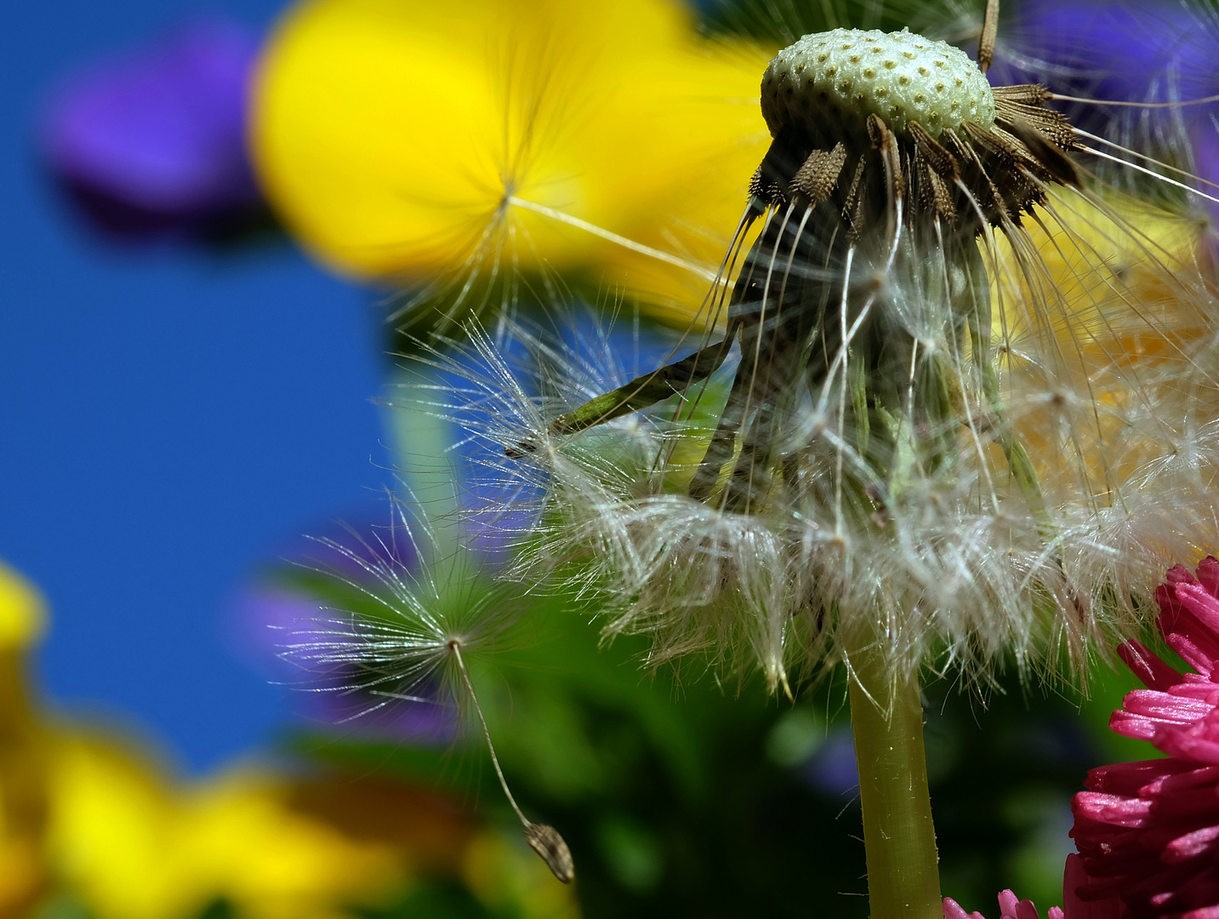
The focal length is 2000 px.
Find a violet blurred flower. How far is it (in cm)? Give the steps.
Position in the image: (159, 134)
Edge pixels: (81, 205), (256, 42)
Size in pixels = sqrt((256 - 81)**2 + (205 - 42)**2) = 239 px
Actual size ~ 1.7 cm
Distance from the camera = focal length * actual size / size in pixels = 2000 * 1.7 / 239 = 14.2 cm
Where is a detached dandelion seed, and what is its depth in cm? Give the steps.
Position in the image: (416, 640)
Edge pixels: (335, 541), (573, 878)
Size in pixels = sqrt((573 - 335)**2 + (878 - 541)**2) = 413 px
Actual size ~ 1.5 cm
Distance from the camera = focal length * actual size / size in pixels = 2000 * 1.5 / 413 = 7.3 cm
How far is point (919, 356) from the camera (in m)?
0.065
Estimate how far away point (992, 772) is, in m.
0.093
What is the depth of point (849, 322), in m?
0.065
